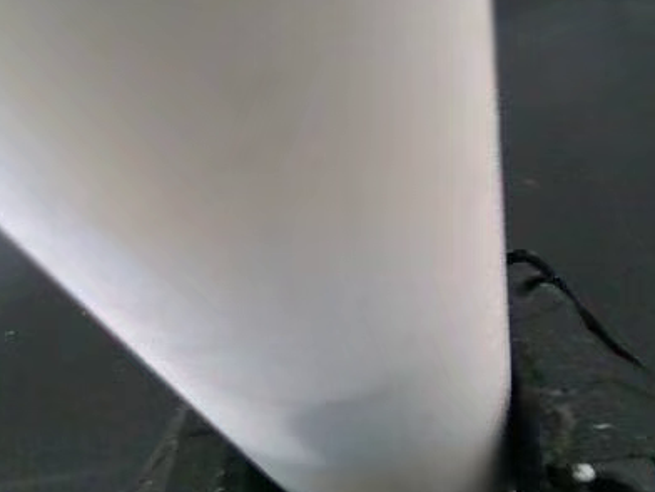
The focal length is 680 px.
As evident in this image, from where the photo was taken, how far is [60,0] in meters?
0.03

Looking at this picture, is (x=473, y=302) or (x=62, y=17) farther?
(x=473, y=302)

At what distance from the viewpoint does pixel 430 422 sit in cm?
6.0

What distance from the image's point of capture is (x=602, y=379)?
0.221 ft

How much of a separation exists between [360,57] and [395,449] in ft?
0.12

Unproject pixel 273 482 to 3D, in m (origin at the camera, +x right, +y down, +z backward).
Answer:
(-0.006, 0.025, -0.070)

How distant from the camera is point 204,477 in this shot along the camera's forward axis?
66 mm

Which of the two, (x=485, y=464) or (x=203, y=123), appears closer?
(x=203, y=123)

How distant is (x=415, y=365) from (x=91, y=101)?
32 millimetres

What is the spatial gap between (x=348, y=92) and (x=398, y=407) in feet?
0.09

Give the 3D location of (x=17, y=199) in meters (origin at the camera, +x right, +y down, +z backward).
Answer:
(-0.021, -0.003, -0.045)

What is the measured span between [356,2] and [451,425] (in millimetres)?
40

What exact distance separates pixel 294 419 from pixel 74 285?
0.02 metres

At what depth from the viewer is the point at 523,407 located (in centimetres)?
6.8

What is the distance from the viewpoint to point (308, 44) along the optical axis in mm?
38

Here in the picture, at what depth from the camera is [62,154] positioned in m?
0.04

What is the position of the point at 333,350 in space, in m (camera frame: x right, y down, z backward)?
(0.001, 0.008, -0.053)

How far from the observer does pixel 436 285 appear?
52 mm

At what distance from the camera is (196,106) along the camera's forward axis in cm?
3.8
